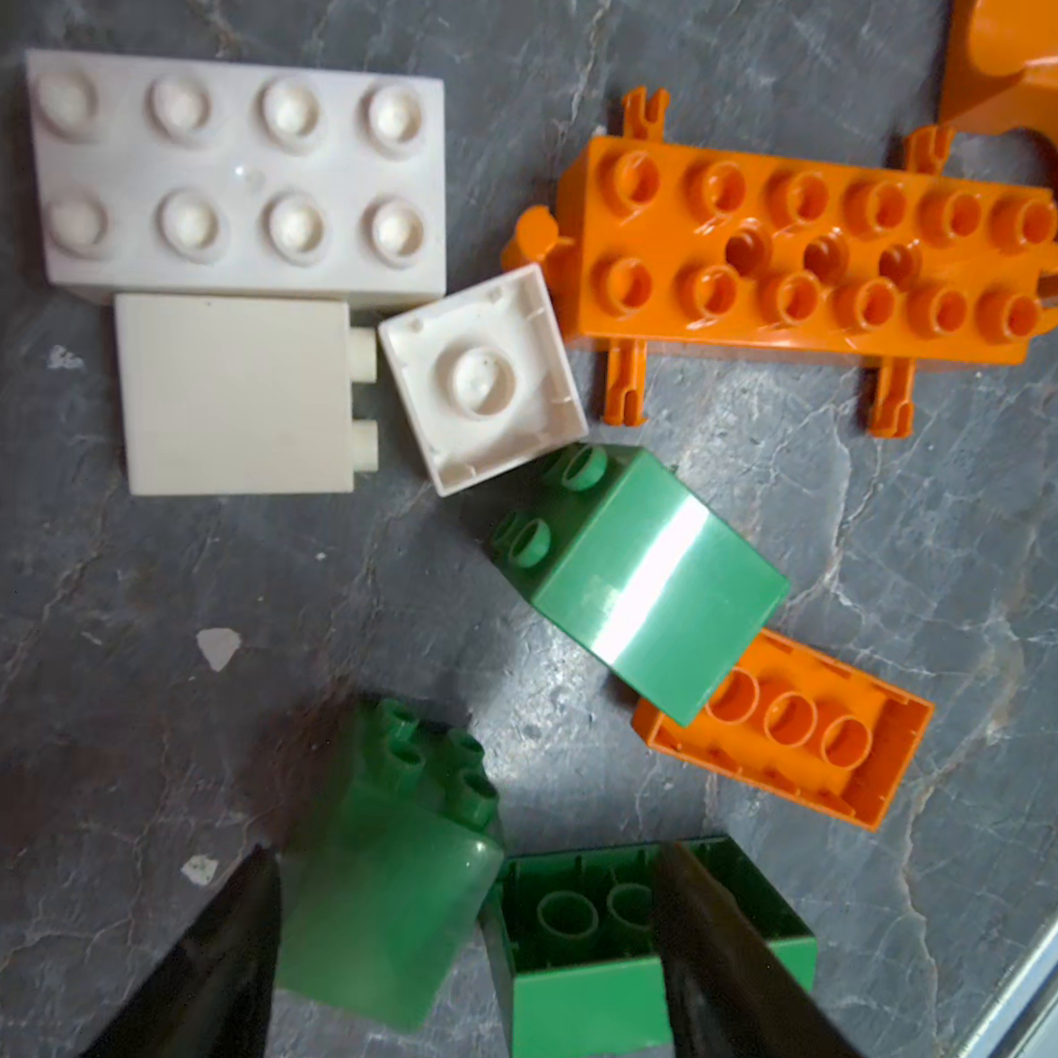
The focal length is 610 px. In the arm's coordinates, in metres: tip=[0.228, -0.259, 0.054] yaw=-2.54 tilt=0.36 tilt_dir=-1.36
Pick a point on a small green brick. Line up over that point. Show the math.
Small green brick: at (385, 895)
Spot straight below the gripper: (457, 829)
Offset right in the image ≈ -0.013 m
Offset up in the image ≈ -0.012 m
Image right, in the arm's axes = (cos(yaw), sin(yaw)) = (cos(-2.54), sin(-2.54)) = (-0.824, -0.566)
Image up, in the arm's axes = (-sin(yaw), cos(yaw)) = (0.566, -0.824)
Move = offset right * image right + offset up * image up = -0.013 * (-0.824, -0.566) + (-0.012) * (0.566, -0.824) = (0.004, 0.017) m
Goal = tip + move = (0.228, -0.259) + (0.004, 0.017) = (0.232, -0.242) m
Distance to move = sqrt(0.004^2 + 0.017^2) = 0.017 m
Already lined up (within 0.02 m)? 0.017 < 0.02, so yes
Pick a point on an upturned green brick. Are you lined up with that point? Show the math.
Upturned green brick: at (583, 972)
Spot straight below the gripper: (457, 829)
Offset right in the image ≈ 0.025 m
Offset up in the image ≈ -0.031 m
Image right, in the arm's axes = (cos(yaw), sin(yaw)) = (cos(-2.54), sin(-2.54)) = (-0.824, -0.566)
Image up, in the arm's axes = (-sin(yaw), cos(yaw)) = (0.566, -0.824)
Move = offset right * image right + offset up * image up = 0.025 * (-0.824, -0.566) + (-0.031) * (0.566, -0.824) = (-0.038, 0.011) m
Goal = tip + move = (0.228, -0.259) + (-0.038, 0.011) = (0.190, -0.248) m
Distance to move = sqrt((-0.038)^2 + 0.011^2) = 0.040 m
Lined up (within 0.02 m)? 0.040 >= 0.02, so no
